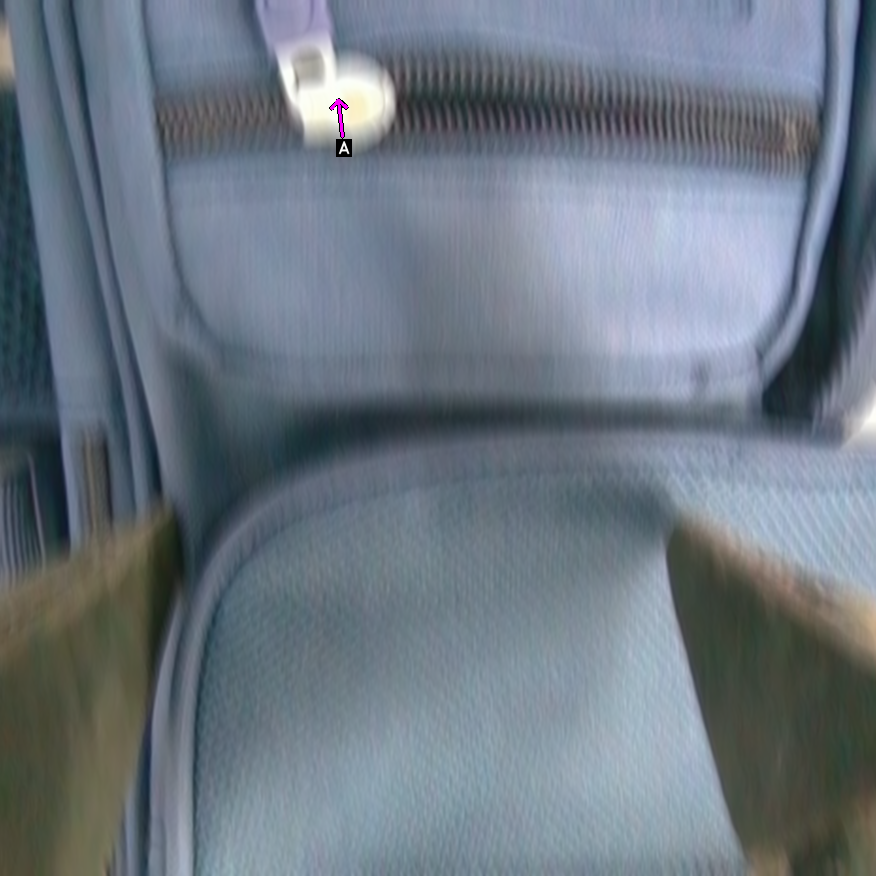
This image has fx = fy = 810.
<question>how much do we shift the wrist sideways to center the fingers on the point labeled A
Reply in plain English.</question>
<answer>Best guess: 0.013 metres to the left.</answer>
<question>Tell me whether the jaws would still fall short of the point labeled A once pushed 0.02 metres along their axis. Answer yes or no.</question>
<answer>Yes.</answer>
